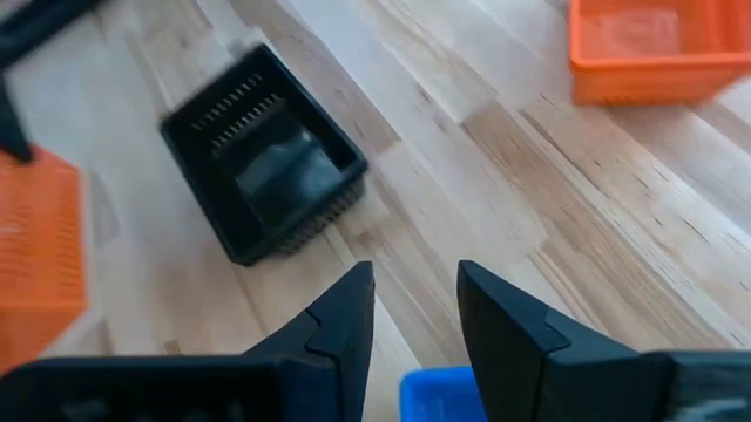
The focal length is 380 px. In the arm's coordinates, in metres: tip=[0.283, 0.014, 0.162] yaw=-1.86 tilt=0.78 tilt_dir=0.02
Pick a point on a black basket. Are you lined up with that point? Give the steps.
Black basket: pixel (272, 164)
Where the gripper would land, going straight down: (468, 328)
Gap right in the image ≈ -0.165 m
Gap up in the image ≈ 0.147 m
Image right, in the arm's axes = (cos(yaw), sin(yaw)) = (cos(-1.86), sin(-1.86)) = (-0.285, -0.958)
Image up, in the arm's axes = (-sin(yaw), cos(yaw)) = (0.958, -0.285)
Move = gap right × image right + gap up × image up = -0.165 × (-0.285, -0.958) + 0.147 × (0.958, -0.285) = (0.188, 0.116) m
Target = tip + move = (0.283, 0.014) + (0.188, 0.116) = (0.471, 0.130) m
Length of the move = √(0.188² + 0.116²) = 0.221 m
Lined up (within 0.02 m)? 0.221 ≥ 0.02, so no
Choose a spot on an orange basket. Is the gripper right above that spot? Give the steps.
Orange basket: pixel (655, 66)
Where the gripper would land, going straight down: (468, 328)
Gap right in the image ≈ 0.128 m
Gap up in the image ≈ 0.147 m
Image right, in the arm's axes = (cos(yaw), sin(yaw)) = (cos(-1.86), sin(-1.86)) = (-0.285, -0.958)
Image up, in the arm's axes = (-sin(yaw), cos(yaw)) = (0.958, -0.285)
Move = gap right × image right + gap up × image up = 0.128 × (-0.285, -0.958) + 0.147 × (0.958, -0.285) = (0.104, -0.165) m
Target = tip + move = (0.283, 0.014) + (0.104, -0.165) = (0.387, -0.151) m
Length of the move = √(0.104² + (-0.165)²) = 0.195 m
Lined up (within 0.02 m)? 0.195 ≥ 0.02, so no
